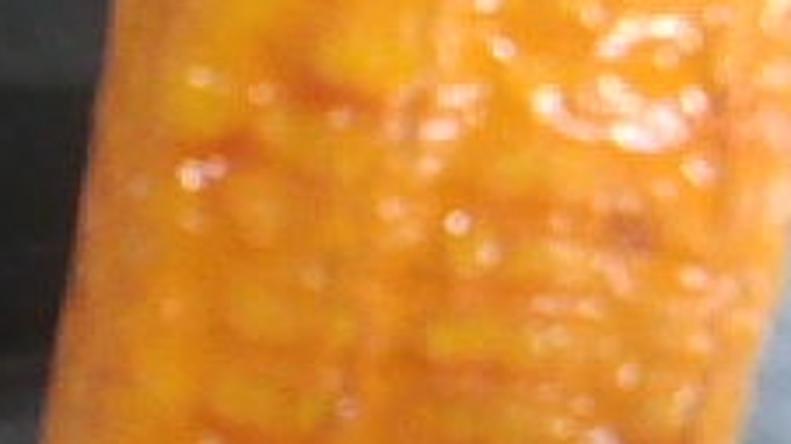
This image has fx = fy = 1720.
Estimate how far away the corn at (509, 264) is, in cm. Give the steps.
Real size ≈ 3.5 cm
Edge pixels: (86, 193), (773, 309)
Apparent size = √((773 − 86)² + (309 − 193)²) = 697 px
Depth = focal length × real size ÷ apparent size = 1720 × 3.5 ÷ 697 = 8.6 cm
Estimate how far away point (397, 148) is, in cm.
8.2
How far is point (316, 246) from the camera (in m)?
0.082
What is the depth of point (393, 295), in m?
0.083
